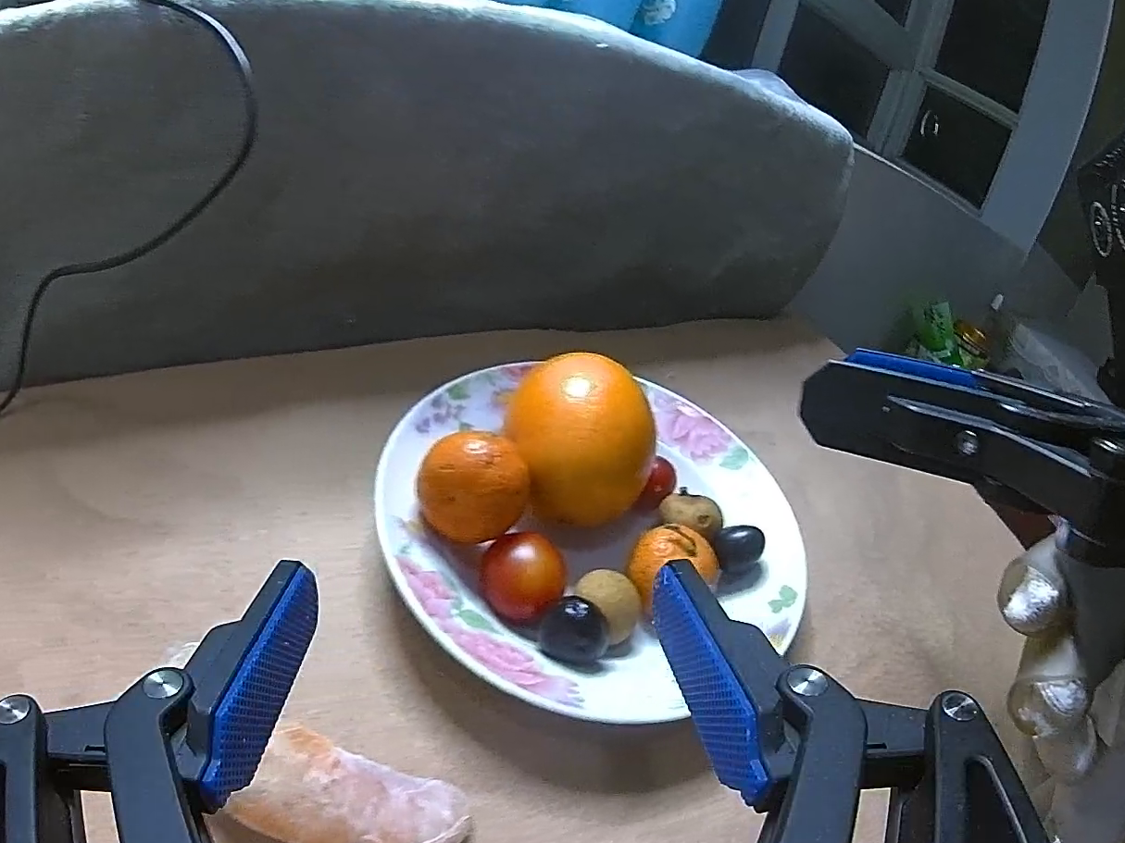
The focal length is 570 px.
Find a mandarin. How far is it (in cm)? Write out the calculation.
Location: (474, 487)
Edge pixels: (473, 430), (473, 545)
Size in pixels = 545 - 430 = 115 px
Real size ≈ 4.1 cm
Depth = focal length · real size / size in pixels = 570 · 4.1 / 115 = 20.3 cm
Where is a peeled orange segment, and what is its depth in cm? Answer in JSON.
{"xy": [349, 809], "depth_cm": 12.6}
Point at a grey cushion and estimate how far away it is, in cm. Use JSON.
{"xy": [331, 175], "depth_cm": 23.8}
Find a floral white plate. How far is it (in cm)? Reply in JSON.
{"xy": [640, 689], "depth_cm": 16.7}
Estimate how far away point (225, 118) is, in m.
0.20
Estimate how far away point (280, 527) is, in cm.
21.4
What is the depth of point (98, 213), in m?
0.20
